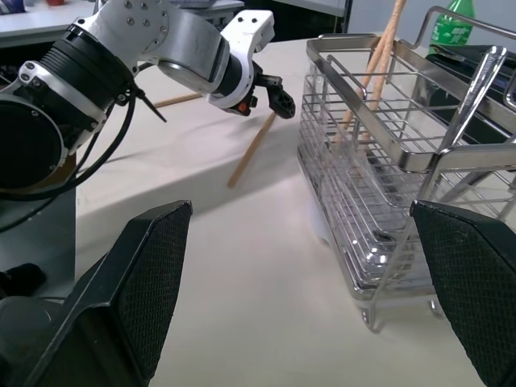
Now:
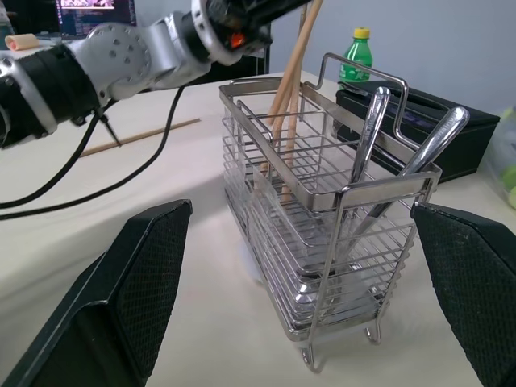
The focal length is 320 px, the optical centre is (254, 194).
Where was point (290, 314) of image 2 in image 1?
[358, 273]
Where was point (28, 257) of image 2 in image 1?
[118, 192]
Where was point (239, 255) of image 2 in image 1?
[307, 214]
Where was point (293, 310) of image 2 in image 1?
[361, 268]
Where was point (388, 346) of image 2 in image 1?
hidden
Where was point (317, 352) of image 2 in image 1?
[378, 314]
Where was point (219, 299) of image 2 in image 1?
[286, 251]
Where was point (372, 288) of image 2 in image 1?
hidden
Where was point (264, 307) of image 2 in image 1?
[329, 265]
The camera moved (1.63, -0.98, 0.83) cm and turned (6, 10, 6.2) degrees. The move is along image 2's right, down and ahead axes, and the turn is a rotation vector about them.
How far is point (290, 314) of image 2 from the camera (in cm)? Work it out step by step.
In image 1: (358, 273)
Lens distortion: small
With the camera's turn undone = (358, 273) rotated by (-6, -10, -6.2) degrees = (311, 297)
Disparity in x = 311 - 290 = 21 px
Pixels from centre = 311 - 254 = 57 px
Depth = (focal length * move right - pixels from centre * move ahead) / disparity = (320 * 1.63 - 57 * 0.83) / 21 = (521.6 - 47.31) / 21 = 474.29 / 21 = 22.6 cm
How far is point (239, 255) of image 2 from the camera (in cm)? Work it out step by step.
In image 1: (307, 214)
Lens distortion: small
With the camera's turn undone = (307, 214) rotated by (-6, -10, -6.2) degrees = (255, 245)
Disparity in x = 255 - 239 = 16 px
Pixels from centre = 255 - 254 = 1 px
Depth = (focal length * move right - pixels from centre * move ahead) / disparity = (320 * 1.63 - 1 * 0.83) / 16 = (521.6 - 0.83) / 16 = 520.77 / 16 = 32.5 cm
